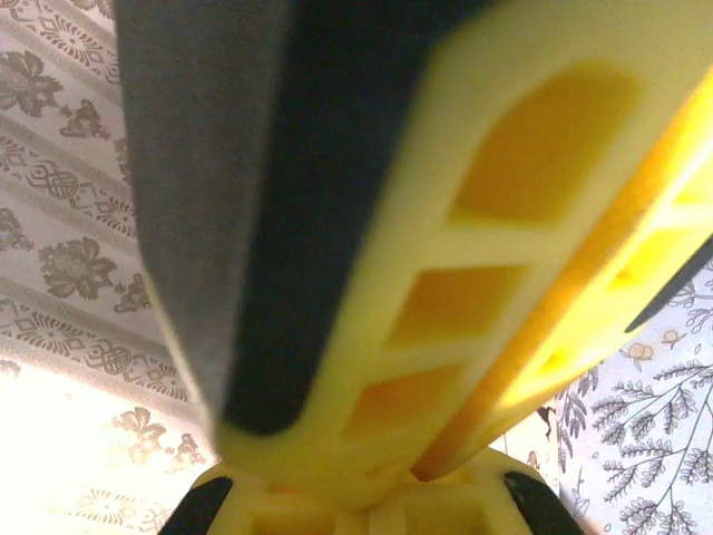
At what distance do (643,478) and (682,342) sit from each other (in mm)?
81

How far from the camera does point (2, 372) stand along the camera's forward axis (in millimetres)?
424

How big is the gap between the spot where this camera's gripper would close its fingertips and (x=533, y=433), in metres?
0.21

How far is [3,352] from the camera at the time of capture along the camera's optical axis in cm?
42.5

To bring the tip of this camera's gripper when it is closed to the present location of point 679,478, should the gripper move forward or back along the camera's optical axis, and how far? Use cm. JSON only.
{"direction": "forward", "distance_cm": 12.8}

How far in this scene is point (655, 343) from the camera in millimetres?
263

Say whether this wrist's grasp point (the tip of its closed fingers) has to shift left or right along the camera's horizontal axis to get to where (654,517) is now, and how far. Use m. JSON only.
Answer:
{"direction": "right", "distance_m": 0.150}

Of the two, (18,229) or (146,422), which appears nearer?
(18,229)

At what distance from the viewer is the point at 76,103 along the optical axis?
46.5 centimetres

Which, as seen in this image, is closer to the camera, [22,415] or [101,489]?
[22,415]

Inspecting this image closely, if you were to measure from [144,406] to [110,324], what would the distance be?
0.327ft

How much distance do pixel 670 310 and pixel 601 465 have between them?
0.340 feet

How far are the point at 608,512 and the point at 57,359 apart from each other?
19.74 inches

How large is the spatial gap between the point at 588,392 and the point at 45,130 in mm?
555

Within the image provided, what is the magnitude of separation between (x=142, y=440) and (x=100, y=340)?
0.402 ft

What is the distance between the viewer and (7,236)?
430 millimetres

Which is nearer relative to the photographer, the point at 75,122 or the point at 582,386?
the point at 582,386

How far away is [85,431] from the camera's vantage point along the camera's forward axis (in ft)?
1.50

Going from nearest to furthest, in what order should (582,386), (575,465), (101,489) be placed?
(575,465) → (582,386) → (101,489)

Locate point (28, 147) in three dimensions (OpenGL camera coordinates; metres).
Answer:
(-0.341, 0.124, -0.441)

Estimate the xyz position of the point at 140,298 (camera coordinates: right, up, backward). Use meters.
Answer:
(-0.250, -0.034, -0.492)

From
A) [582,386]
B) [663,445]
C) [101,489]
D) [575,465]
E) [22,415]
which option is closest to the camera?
[663,445]

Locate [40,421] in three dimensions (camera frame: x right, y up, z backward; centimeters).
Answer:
(-32.6, -15.7, -43.8)

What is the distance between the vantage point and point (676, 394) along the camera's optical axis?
0.790 ft

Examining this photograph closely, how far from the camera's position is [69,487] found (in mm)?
448

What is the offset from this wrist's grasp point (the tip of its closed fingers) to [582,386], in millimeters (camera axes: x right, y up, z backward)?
(145, -44, -191)

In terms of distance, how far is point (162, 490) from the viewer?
0.49 m
